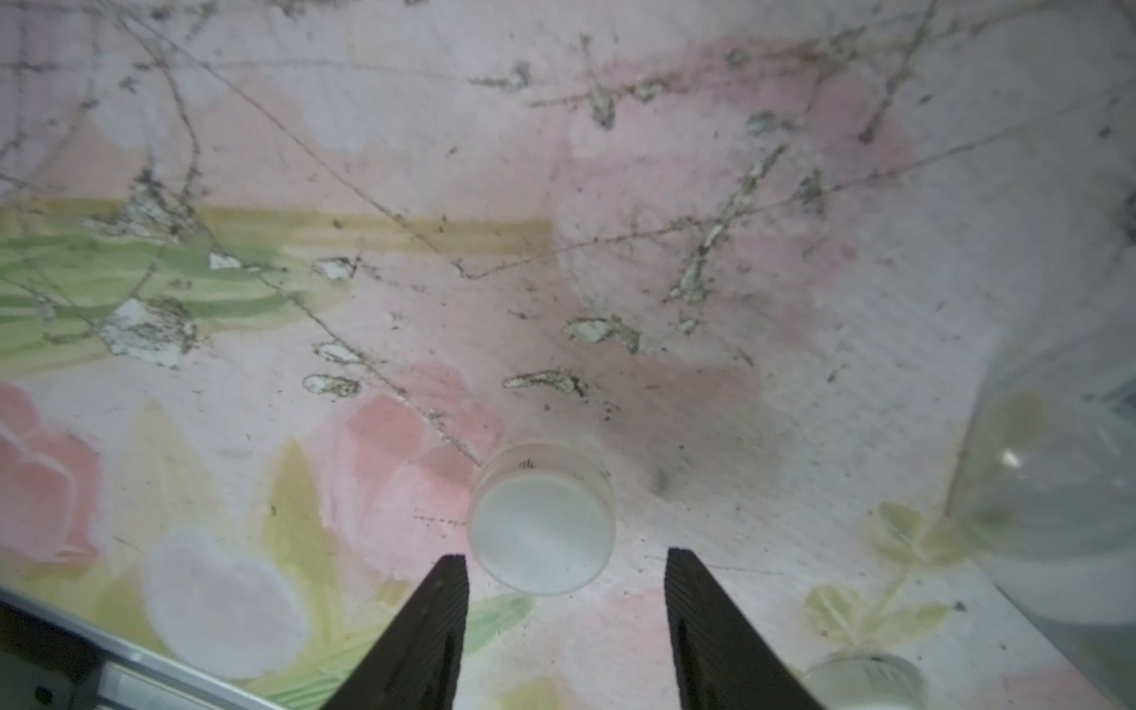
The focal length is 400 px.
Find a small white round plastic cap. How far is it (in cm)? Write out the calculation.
Location: (540, 520)
Edges: (524, 592), (562, 445)
Size in pixels = √((562 - 524)² + (592 - 445)²) = 152 px
Real size ≈ 3.9 cm
Depth = focal length · real size / size in pixels = 400 · 3.9 / 152 = 10.3 cm
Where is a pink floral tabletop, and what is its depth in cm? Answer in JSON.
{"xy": [677, 184], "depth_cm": 8.4}
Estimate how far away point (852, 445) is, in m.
0.10
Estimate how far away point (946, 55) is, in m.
0.07
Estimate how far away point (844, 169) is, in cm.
8.1
